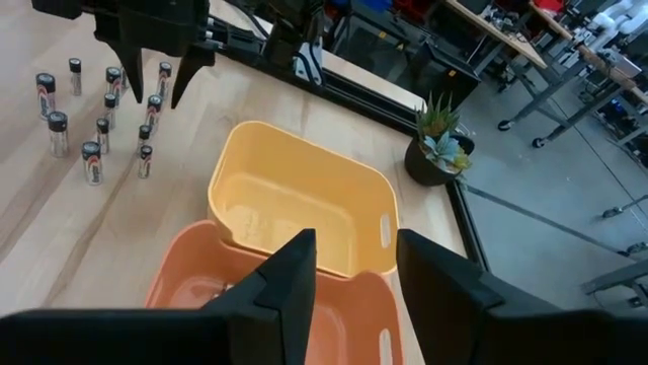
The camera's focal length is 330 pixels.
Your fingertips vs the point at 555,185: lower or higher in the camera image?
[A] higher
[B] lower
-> [B]
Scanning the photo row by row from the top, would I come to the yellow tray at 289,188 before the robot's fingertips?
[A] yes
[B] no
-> [A]
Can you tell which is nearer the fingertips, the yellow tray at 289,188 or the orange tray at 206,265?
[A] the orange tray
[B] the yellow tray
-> [A]
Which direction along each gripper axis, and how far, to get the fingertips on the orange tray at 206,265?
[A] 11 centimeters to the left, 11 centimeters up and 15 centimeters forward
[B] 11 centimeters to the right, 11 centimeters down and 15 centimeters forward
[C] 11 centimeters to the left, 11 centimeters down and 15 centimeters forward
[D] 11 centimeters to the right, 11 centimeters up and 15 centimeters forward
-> [C]
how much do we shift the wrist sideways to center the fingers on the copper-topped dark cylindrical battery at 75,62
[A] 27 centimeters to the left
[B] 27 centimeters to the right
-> [A]
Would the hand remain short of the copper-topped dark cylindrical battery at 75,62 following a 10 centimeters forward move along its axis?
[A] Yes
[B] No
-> [A]
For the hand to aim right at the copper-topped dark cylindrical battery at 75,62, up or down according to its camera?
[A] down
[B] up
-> [B]
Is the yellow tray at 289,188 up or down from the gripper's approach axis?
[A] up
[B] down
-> [B]
